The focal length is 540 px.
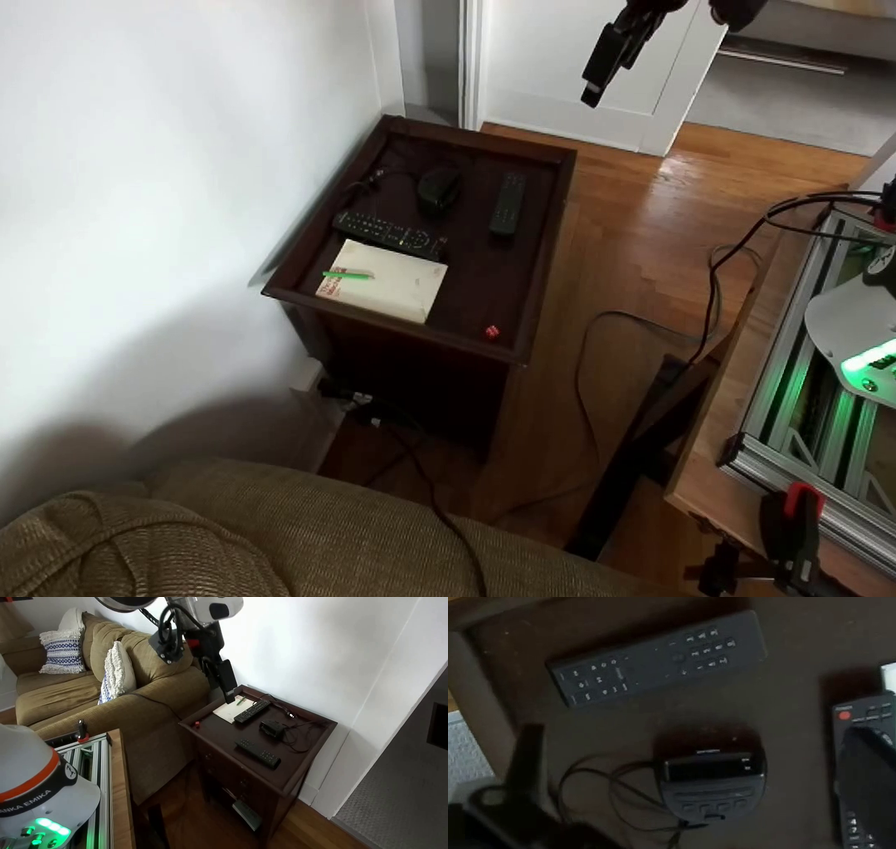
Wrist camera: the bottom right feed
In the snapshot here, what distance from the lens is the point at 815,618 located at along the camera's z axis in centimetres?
44.9

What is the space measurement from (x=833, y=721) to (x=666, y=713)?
13.8 centimetres

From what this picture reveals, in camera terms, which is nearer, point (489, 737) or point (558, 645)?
point (558, 645)

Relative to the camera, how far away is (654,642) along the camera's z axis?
0.434 m

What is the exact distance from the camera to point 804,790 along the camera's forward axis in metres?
0.559

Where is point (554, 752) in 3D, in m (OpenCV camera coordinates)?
(-0.115, 0.029, 0.527)

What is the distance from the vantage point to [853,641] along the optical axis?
462 millimetres

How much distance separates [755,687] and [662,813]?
0.530 ft

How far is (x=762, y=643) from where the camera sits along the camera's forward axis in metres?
0.438

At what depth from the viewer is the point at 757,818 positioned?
57.8 centimetres

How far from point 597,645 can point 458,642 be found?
0.119 meters

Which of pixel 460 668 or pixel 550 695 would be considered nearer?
pixel 460 668

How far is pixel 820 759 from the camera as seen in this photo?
0.536m

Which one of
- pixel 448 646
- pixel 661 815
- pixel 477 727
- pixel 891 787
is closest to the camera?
pixel 891 787

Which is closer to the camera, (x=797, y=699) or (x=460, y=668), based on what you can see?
(x=460, y=668)

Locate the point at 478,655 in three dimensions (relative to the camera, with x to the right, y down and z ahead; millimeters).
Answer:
(-169, -58, 456)

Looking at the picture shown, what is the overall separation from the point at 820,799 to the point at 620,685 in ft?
0.785

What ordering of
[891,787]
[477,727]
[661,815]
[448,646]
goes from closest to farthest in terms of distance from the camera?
[891,787]
[448,646]
[477,727]
[661,815]

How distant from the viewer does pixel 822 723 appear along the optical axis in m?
0.512

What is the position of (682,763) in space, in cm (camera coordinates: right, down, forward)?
(0.9, 3.6, 51.0)

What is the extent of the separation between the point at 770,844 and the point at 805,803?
0.064m

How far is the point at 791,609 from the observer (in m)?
0.445

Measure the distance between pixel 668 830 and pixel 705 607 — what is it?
23.4 cm
